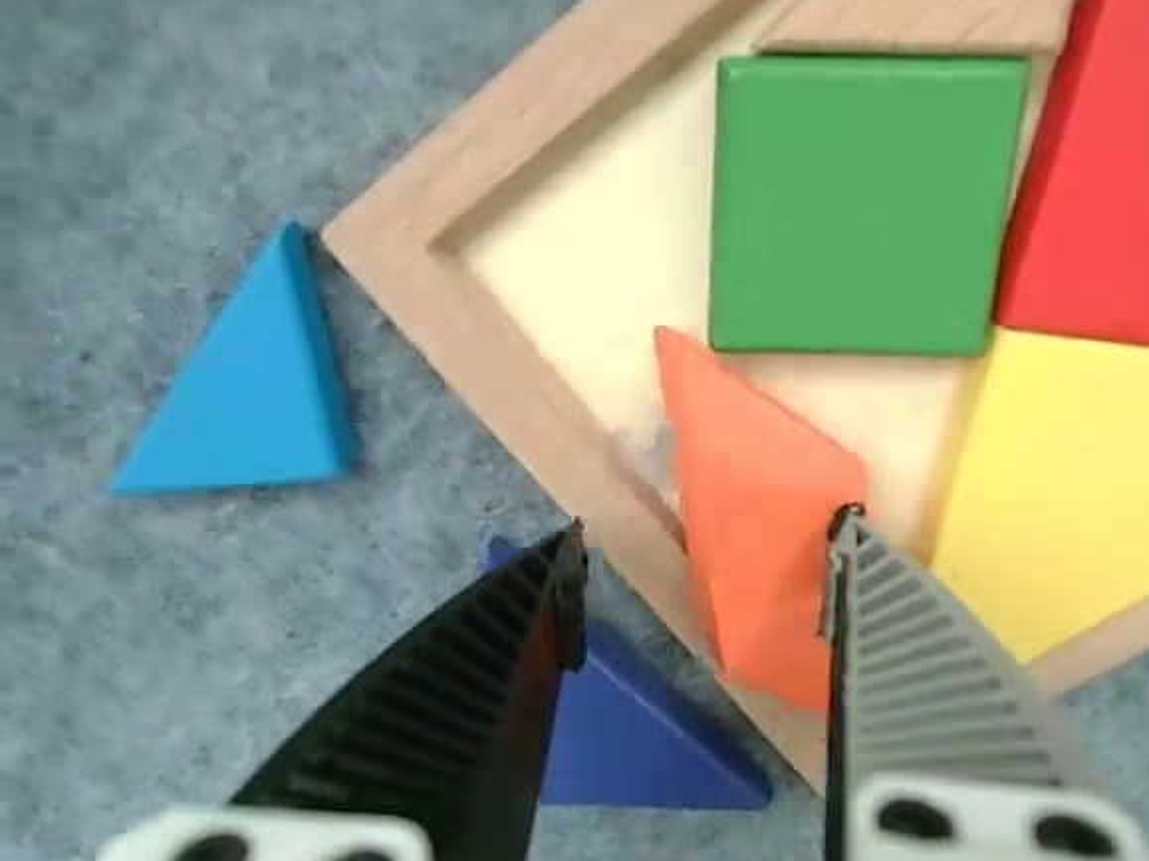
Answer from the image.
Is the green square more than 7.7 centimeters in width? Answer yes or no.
no
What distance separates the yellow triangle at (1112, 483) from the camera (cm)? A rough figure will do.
12
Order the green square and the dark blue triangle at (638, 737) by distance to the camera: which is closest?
green square
